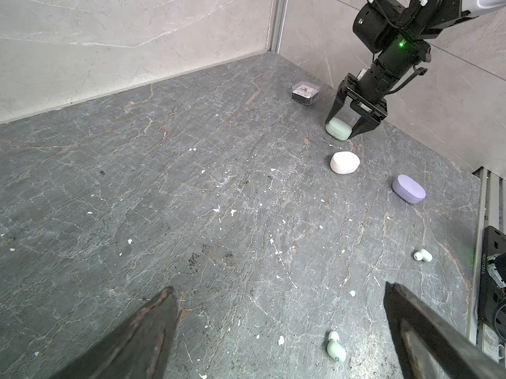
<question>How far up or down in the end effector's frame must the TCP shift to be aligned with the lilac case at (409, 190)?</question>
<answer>down by 0.115 meters</answer>
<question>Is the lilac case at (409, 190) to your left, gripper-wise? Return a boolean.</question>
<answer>false</answer>
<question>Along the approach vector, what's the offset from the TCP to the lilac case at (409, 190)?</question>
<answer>0.296 meters</answer>
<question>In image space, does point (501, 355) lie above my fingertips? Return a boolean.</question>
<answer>false</answer>
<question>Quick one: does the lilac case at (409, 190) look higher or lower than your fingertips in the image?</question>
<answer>higher</answer>
